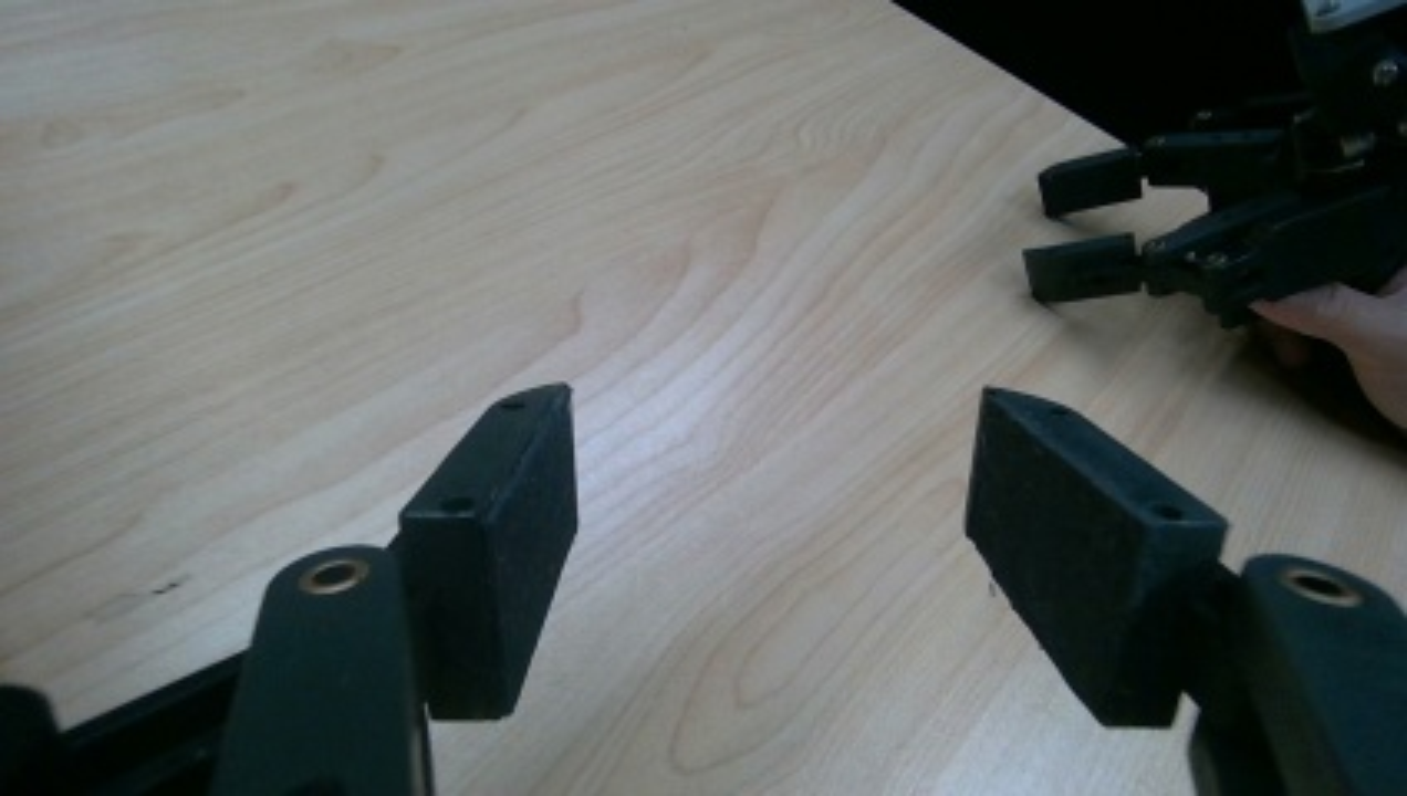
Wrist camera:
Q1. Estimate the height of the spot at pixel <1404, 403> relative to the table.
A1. approximately 2.6 centimetres

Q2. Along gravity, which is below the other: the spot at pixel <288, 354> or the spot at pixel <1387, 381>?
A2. the spot at pixel <288, 354>

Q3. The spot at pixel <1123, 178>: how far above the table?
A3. approximately 3.0 centimetres

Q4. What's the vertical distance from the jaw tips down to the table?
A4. approximately 8.8 centimetres

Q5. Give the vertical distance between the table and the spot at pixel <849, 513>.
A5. approximately 0.0 centimetres

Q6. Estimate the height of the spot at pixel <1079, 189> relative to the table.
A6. approximately 1.9 centimetres

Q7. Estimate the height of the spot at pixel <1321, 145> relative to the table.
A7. approximately 8.4 centimetres

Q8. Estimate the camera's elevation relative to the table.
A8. approximately 17.9 centimetres

